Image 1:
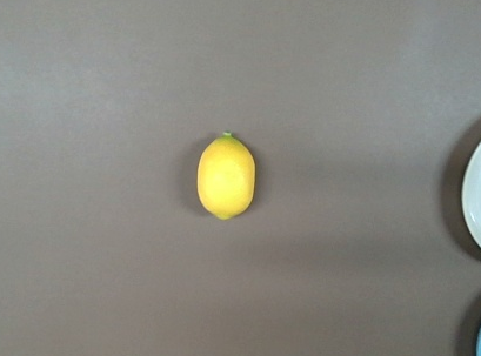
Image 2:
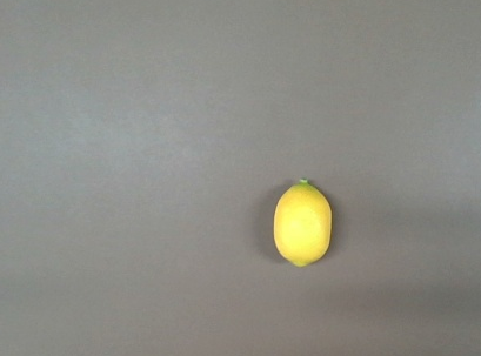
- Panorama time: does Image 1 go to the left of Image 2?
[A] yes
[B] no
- B
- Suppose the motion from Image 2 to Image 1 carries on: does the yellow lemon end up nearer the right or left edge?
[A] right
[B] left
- B
